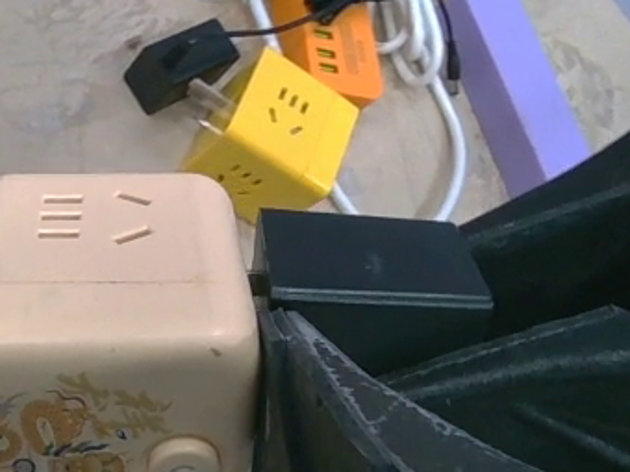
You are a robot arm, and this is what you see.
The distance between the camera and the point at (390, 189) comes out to 48.6 centimetres.
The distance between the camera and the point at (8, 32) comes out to 37.6 centimetres.
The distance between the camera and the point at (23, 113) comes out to 36.7 centimetres.
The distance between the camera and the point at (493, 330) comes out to 19.8 centimetres.
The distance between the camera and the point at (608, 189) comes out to 18.6 centimetres.
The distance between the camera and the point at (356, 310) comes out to 15.3 centimetres.
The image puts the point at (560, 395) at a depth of 15.7 centimetres.
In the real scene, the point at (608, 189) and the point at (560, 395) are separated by 5.2 centimetres, point to point.
